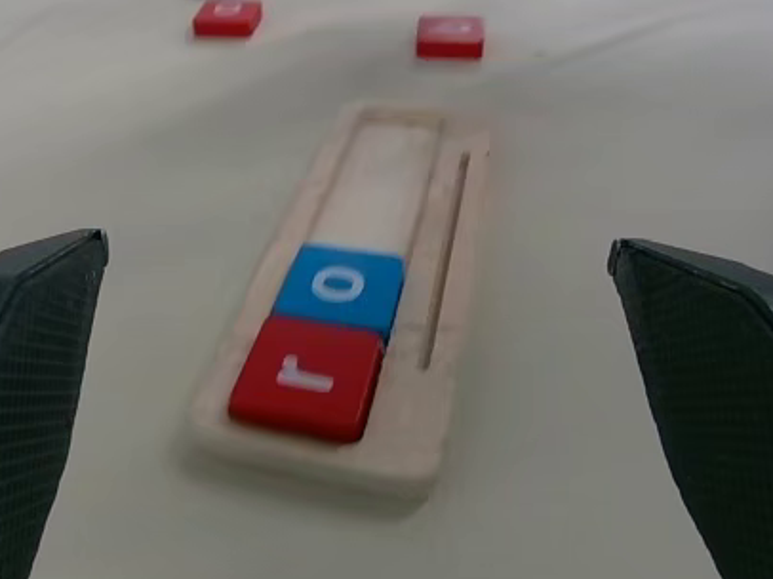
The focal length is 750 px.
Cropping in from just one edge, from which edge, top or bottom, would the red block near 309,376 survive longer than the blue block near 341,286?
[A] bottom
[B] top
B
After mirroring the image left-to-right, which would appear higher, the blue block near 341,286 or the red block near 309,376?
[A] the red block
[B] the blue block
B
